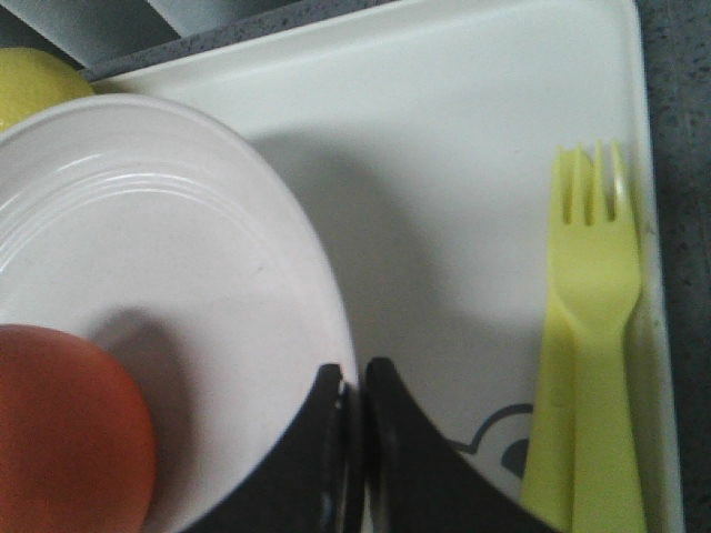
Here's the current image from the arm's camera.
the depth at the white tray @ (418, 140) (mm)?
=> 206
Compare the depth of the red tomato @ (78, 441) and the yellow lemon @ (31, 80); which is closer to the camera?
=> red tomato
